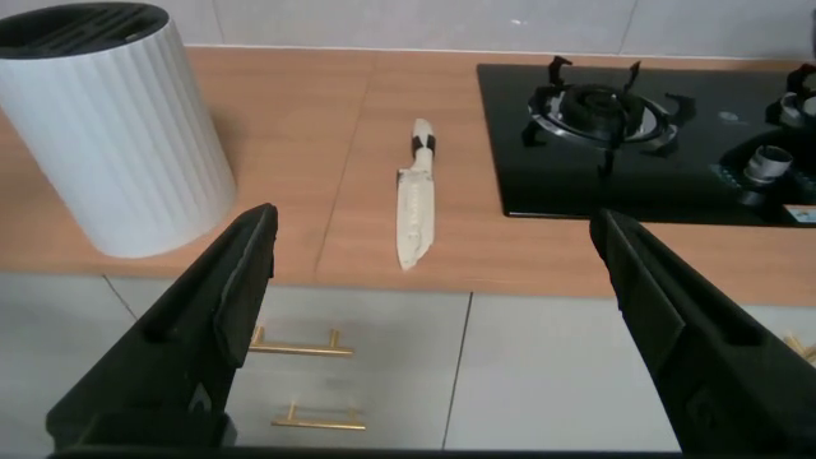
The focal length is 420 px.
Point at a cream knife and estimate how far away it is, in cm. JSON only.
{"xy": [418, 193], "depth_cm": 49.1}
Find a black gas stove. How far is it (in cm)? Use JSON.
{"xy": [650, 115], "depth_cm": 65.0}
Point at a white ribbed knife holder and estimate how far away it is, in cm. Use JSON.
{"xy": [115, 128], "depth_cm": 33.4}
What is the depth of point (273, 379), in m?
0.649
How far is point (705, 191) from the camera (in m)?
0.525
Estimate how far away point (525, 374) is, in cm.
61.8
